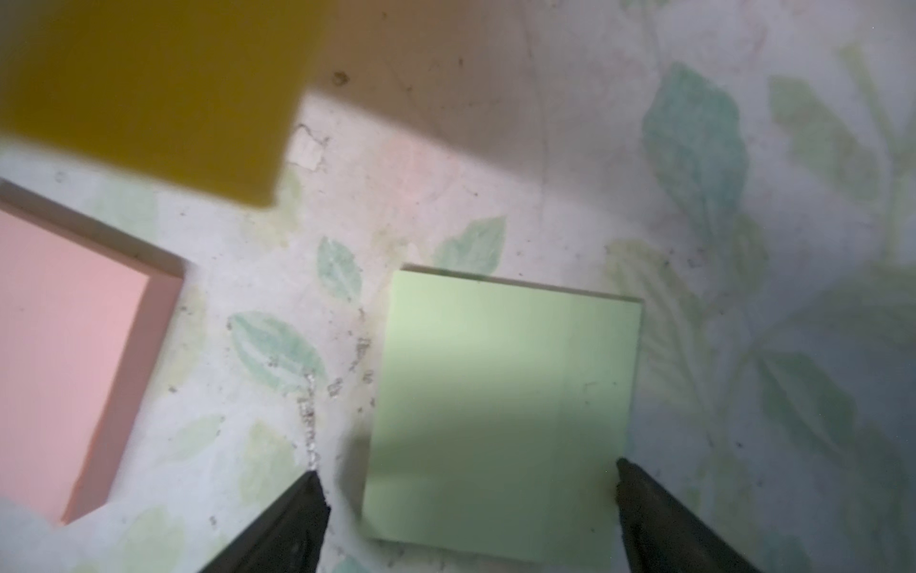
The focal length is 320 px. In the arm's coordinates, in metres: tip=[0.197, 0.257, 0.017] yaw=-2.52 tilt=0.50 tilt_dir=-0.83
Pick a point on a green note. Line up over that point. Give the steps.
Green note: pixel (507, 387)
Going straight down, the gripper lands at: (465, 467)
Offset right in the picture ≈ 0.014 m
Offset up in the picture ≈ 0.025 m
Picture right, in the arm's axes = (cos(yaw), sin(yaw)) = (cos(-2.52), sin(-2.52)) = (-0.813, -0.582)
Picture up, in the arm's axes = (-sin(yaw), cos(yaw)) = (0.582, -0.813)
Move = offset right × picture right + offset up × picture up = 0.014 × (-0.813, -0.582) + 0.025 × (0.582, -0.813) = (0.003, -0.028) m
New position = tip + move = (0.197, 0.257) + (0.003, -0.028) = (0.200, 0.229) m
Length of the move = √(0.003² + (-0.028)²) = 0.028 m
Lined up before moving (within 0.02 m)? 0.028 ≥ 0.02, so no
